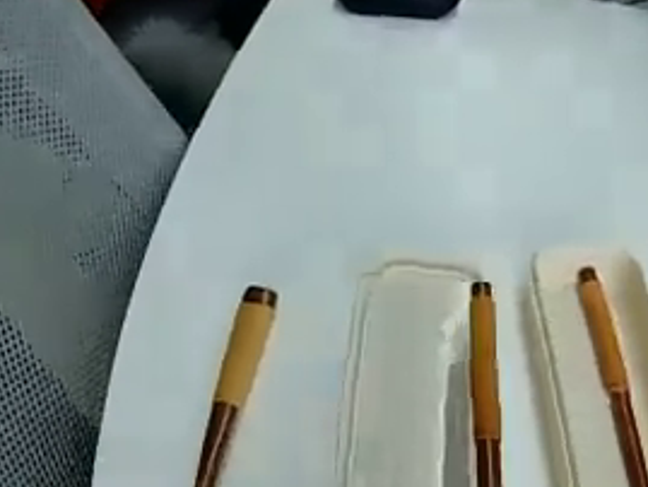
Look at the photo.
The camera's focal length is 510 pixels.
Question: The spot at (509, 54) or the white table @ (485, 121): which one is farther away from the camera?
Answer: The spot at (509, 54) is further away.

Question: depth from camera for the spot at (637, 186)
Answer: About 25.3 centimeters from the camera.

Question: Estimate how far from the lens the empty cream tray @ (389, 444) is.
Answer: Roughly 18.5 centimeters.

